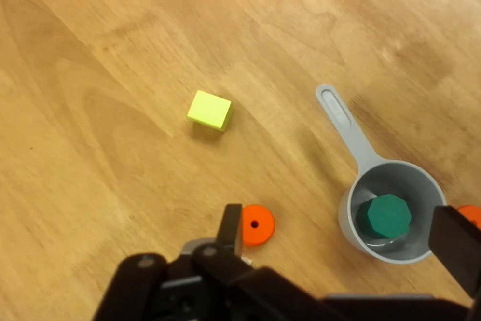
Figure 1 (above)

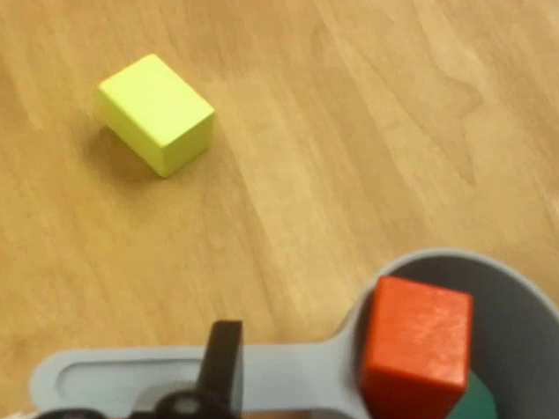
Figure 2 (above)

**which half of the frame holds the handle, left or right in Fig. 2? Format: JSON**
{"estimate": "left"}

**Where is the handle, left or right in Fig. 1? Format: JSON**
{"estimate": "right"}

